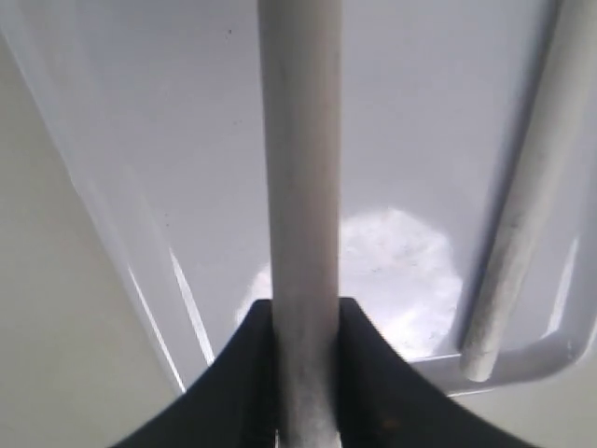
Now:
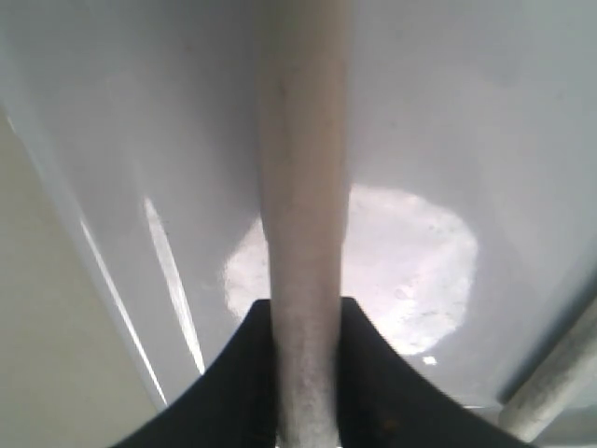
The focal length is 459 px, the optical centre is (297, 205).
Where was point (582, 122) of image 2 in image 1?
[440, 104]
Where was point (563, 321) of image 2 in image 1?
[482, 263]
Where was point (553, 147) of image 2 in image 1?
[427, 124]
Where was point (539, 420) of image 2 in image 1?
[485, 352]
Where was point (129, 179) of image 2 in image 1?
[138, 186]
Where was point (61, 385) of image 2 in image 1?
[93, 385]
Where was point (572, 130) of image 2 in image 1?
[435, 110]
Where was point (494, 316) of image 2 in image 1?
[428, 266]
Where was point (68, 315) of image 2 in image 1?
[98, 312]
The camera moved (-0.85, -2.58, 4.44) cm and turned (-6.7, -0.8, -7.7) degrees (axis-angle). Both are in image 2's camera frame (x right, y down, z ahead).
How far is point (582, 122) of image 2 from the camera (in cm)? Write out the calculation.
Match in image 1: (440, 104)
Lens distortion: small
Corrected for the turn = (440, 104) rotated by (6.7, 0.8, 7.7) degrees = (468, 67)
Disparity in x = 468 - 582 = -114 px
Pixels from centre = 468 - 297 = 171 px
Depth = (focal length * move right - pixels from centre * move ahead) / disparity = (459 * (-0.85) - 171 * 4.44) / (-114) = (-390.15 - 759.24) / (-114) = -1149.39 / (-114) = 10.1 cm
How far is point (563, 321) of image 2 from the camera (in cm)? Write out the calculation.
Match in image 1: (482, 263)
Lens distortion: small
Corrected for the turn = (482, 263) rotated by (6.7, 0.8, 7.7) degrees = (482, 234)
Disparity in y = 234 - 321 = -87 px
Pixels from centre = 234 - 205 = 29 px
Depth = (focal length * move down - pixels from centre * move ahead) / disparity = (459 * (-2.58) - 29 * 4.44) / (-87) = (-1184.22 - 128.76) / (-87) = -1312.98 / (-87) = 15.1 cm
